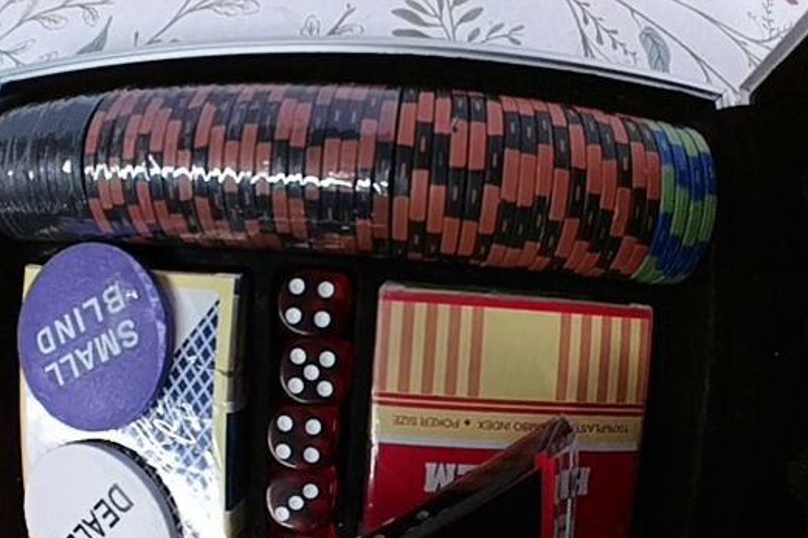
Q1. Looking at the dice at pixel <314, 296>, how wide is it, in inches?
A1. The dice at pixel <314, 296> is approximately 0.7 inches in width.

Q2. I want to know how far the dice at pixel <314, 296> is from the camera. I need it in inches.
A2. The camera's distance to the dice at pixel <314, 296> comes out to 4.8 inches.

